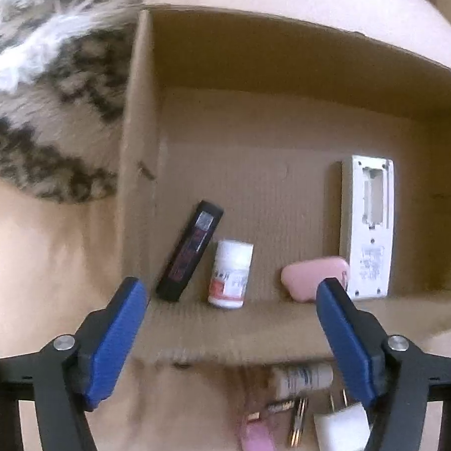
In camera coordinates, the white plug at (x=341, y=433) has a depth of 0.166 metres.
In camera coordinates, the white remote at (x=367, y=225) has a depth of 0.228 metres.
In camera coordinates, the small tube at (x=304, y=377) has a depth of 0.190 metres.
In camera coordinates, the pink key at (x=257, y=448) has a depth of 0.166 metres.
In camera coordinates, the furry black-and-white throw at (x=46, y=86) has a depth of 0.181 metres.
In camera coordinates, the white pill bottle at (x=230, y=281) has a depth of 0.207 metres.
